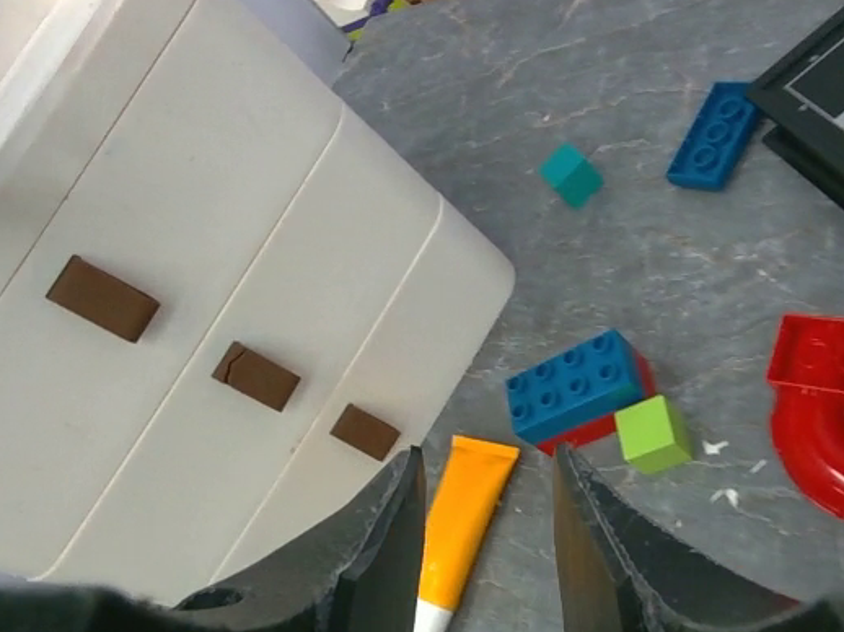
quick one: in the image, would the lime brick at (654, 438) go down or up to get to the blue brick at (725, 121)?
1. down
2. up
2.
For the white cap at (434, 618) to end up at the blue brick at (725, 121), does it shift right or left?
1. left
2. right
2.
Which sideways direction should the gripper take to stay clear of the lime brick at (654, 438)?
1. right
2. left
2.
